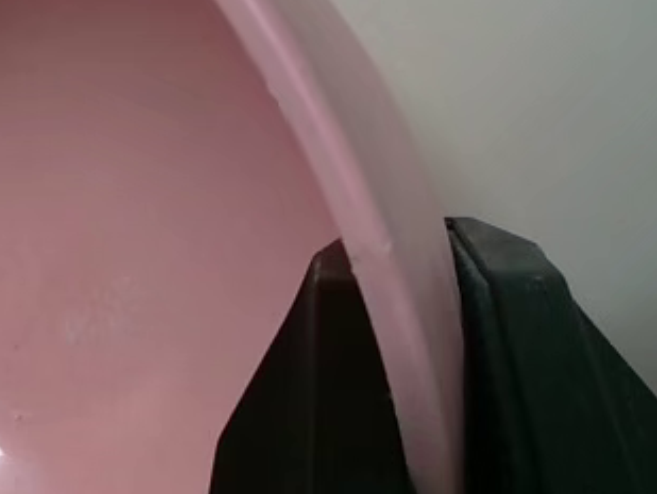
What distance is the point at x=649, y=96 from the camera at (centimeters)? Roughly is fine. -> Looks like 11 centimeters.
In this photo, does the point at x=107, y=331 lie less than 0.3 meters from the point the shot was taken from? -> yes
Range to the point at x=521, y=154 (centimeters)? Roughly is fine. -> Around 12 centimeters.
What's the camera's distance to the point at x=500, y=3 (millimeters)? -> Looks like 117 millimeters.
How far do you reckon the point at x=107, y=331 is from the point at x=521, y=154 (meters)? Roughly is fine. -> Roughly 0.07 meters.
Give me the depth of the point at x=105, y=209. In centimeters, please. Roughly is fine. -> Approximately 13 centimeters.
